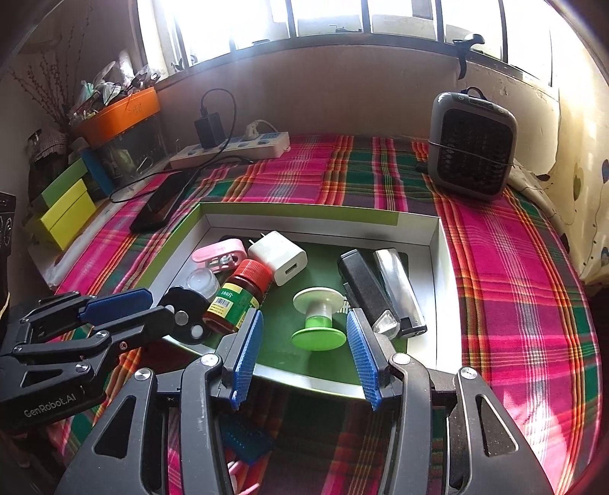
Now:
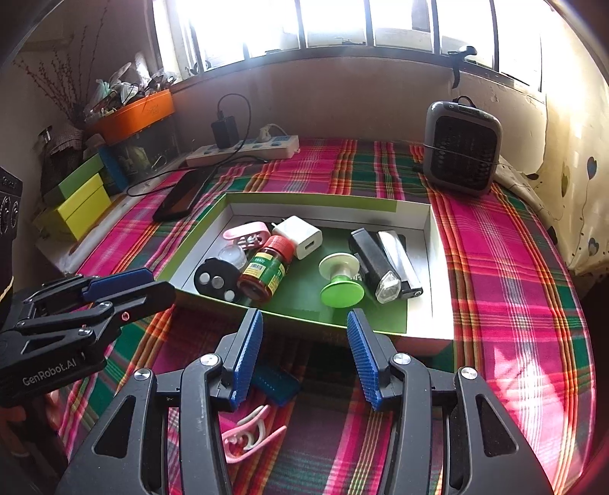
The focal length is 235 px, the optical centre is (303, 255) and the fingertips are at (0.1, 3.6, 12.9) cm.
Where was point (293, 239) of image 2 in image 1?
[270, 262]
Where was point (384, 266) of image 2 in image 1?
[379, 303]
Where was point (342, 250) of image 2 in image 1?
[329, 277]
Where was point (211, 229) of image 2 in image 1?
[182, 246]
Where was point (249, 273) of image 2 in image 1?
[214, 310]
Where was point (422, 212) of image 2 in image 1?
[428, 226]
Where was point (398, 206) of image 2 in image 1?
[400, 219]
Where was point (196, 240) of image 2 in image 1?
[165, 261]
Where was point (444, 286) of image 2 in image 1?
[453, 319]
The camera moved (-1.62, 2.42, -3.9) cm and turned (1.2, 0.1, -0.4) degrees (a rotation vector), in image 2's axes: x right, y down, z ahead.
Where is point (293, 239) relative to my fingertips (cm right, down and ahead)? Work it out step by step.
Same point in image 1: (270, 262)
Lens distortion: small
With the camera's turn undone = (270, 262) rotated by (-1.2, -0.1, 0.4) degrees = (269, 267)
Shift in y = 267 - 239 = 28 px
Pixels from centre = 267 - 255 = 12 px
Depth = (focal length * move down - pixels from centre * move ahead) / shift = (235 * 2.42 - 12 * (-3.9)) / 28 = (568.7 - (-46.8)) / 28 = 615.5 / 28 = 22.0 cm
Right of the camera = (x - centre x) * depth / focal length = (293 - 303) * 22.0 / 235 = -0.9 cm
Down from the camera = (y - centre y) * depth / focal length = (239 - 255) * 22.0 / 235 = -1.5 cm
Offset = (right, down, depth) - fingertips = (-0.9, -1.5, 22.0) - (0.1, 3.6, 12.9) = (-1.0, -5.1, 9.1) cm
Between the fingers? no
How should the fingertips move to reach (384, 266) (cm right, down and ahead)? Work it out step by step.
Same point in image 1: (379, 303)
Lens distortion: small
With the camera's turn undone = (379, 303) rotated by (-1.2, -0.1, 0.4) degrees = (379, 309)
Shift in y = 309 - 266 = 43 px
Pixels from centre = 309 - 255 = 54 px
Depth = (focal length * move down - pixels from centre * move ahead) / shift = (235 * 2.42 - 54 * (-3.9)) / 43 = (568.7 - (-210.6)) / 43 = 779.3 / 43 = 18.1 cm
Right of the camera: about 6.6 cm
Down from the camera: about 0.9 cm
Offset = (right, down, depth) - fingertips = (6.6, 0.9, 18.1) - (0.1, 3.6, 12.9) = (6.5, -2.7, 5.2) cm
Between the fingers? no
